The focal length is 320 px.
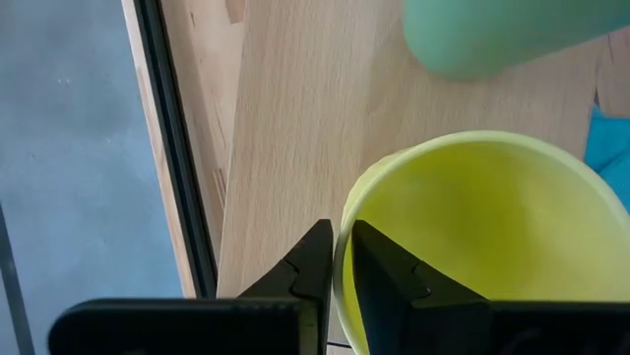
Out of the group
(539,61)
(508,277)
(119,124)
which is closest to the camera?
(508,277)

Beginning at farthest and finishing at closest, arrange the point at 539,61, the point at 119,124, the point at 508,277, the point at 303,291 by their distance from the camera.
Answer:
the point at 119,124 > the point at 539,61 > the point at 508,277 > the point at 303,291

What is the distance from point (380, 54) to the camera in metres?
0.177

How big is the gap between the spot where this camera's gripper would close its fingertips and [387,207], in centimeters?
3.8

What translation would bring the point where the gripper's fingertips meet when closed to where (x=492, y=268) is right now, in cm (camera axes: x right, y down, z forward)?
(5.9, 1.6, 1.5)

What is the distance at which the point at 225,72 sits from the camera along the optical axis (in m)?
0.350

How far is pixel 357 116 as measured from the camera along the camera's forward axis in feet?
0.588

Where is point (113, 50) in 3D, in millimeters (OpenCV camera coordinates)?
(-814, -518, 1261)

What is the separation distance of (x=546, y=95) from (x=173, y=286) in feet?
4.723

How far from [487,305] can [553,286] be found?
0.295 ft

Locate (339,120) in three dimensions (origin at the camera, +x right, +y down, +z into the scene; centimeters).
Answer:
(1.2, -3.4, 18.1)

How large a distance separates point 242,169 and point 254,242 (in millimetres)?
44

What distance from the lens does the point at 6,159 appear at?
4.368 feet

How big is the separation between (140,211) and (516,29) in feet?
4.744

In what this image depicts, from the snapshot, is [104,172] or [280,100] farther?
[104,172]

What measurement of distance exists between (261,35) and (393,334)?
17.3 centimetres

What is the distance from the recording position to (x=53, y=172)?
132.0cm

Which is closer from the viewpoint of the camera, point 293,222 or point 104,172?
point 293,222

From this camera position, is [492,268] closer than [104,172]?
Yes

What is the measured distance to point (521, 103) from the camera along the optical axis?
6.72 inches

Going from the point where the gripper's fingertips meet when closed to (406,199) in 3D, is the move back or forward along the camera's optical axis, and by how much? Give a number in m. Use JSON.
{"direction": "forward", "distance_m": 0.031}

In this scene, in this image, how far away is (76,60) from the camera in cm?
127.4

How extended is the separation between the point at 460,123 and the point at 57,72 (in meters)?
1.640

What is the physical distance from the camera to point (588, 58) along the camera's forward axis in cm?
16.7

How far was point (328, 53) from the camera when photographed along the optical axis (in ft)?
0.592

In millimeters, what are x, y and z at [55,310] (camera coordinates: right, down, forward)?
(-1135, 561, 1367)

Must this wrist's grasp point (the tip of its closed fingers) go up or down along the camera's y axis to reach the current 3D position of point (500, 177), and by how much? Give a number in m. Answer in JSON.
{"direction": "up", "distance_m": 0.020}
